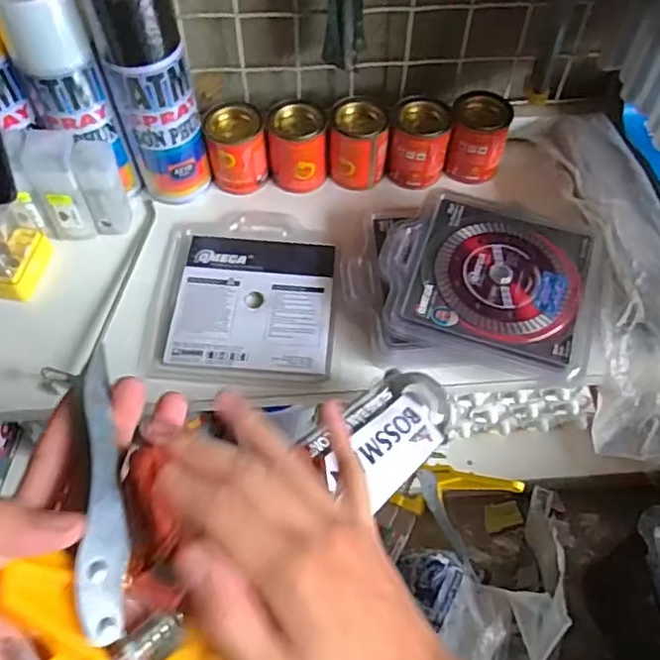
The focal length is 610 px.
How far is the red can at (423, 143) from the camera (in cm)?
57.9
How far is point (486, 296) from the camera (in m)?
0.493
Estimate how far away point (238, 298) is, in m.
0.520
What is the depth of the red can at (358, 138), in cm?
57.7
